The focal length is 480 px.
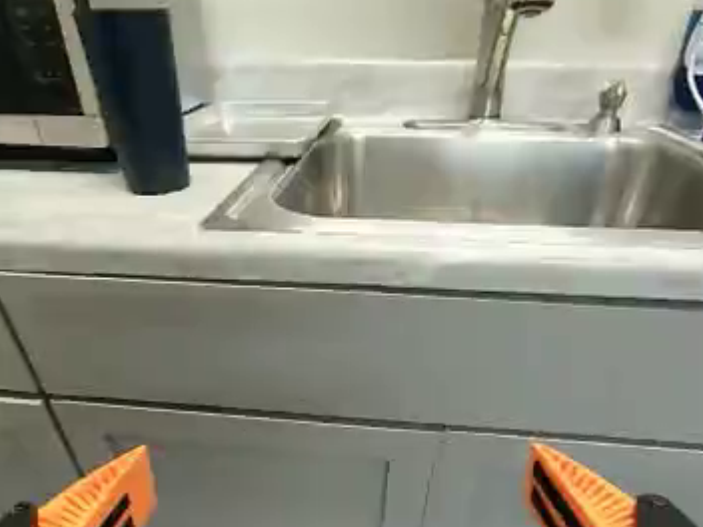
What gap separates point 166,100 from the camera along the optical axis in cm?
48.4

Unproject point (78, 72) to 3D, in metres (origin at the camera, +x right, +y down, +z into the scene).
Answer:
(-0.288, -0.197, 0.527)

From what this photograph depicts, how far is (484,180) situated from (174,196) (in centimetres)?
48.4

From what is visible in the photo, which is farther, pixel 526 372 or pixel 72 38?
pixel 72 38

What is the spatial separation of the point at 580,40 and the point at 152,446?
0.886 m

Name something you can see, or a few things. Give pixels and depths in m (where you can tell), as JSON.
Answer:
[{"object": "shallow tray", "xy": [260, 128]}, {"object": "faucet", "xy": [494, 34], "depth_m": 0.730}, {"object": "sink", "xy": [536, 184], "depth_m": 0.774}]

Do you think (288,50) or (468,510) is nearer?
(468,510)

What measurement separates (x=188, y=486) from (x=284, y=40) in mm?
740

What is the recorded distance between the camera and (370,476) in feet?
1.567

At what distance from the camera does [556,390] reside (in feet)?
1.376

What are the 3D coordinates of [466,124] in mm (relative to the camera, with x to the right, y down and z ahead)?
(176, -208, 782)

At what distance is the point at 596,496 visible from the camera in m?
0.133

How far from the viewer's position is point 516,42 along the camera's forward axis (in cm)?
85.6

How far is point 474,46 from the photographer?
2.836ft

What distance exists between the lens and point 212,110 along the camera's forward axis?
849mm

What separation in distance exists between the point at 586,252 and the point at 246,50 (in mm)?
722

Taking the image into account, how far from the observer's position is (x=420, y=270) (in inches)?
15.54

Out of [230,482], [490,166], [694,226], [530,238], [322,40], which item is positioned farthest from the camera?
[322,40]
